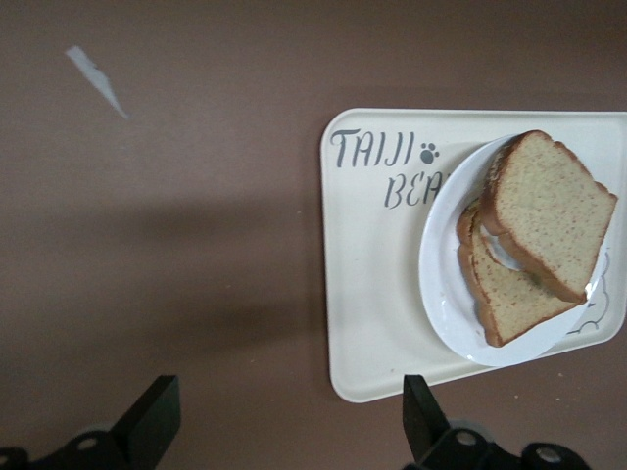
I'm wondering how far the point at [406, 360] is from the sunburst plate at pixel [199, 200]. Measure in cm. I can't see the sunburst plate here.
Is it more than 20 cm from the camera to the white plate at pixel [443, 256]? yes
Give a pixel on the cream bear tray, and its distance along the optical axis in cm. [372, 293], 35.2 cm
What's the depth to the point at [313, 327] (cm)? Close to 34.0 cm.
